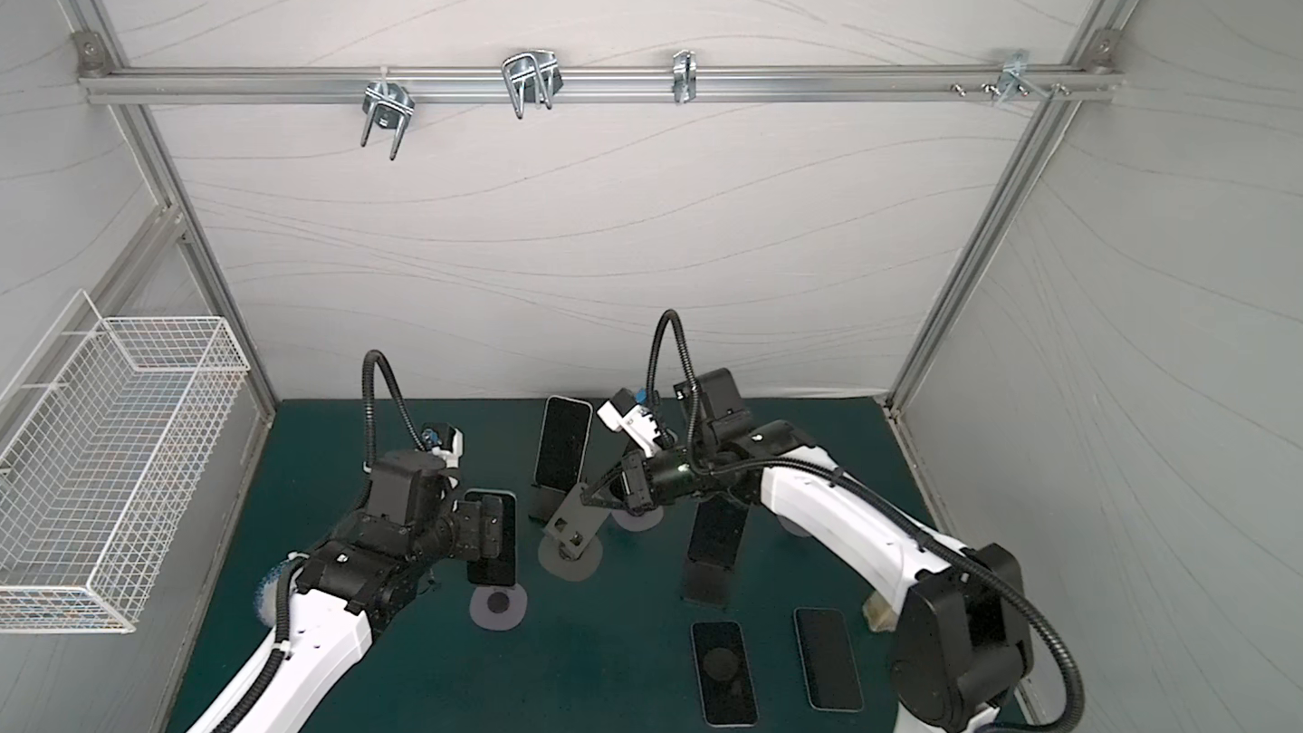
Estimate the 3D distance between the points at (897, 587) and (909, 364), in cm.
82.0
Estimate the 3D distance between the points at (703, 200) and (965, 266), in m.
0.440
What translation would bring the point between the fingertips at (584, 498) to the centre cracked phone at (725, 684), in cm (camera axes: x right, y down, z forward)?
19.5, 25.7, 7.3
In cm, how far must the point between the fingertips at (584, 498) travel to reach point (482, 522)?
15.5
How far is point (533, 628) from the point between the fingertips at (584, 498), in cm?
23.8
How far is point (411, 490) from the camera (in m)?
0.585
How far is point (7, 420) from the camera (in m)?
0.663
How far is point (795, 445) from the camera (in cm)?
65.2
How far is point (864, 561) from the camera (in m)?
0.559
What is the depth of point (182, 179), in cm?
94.1
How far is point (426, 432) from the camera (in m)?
0.683
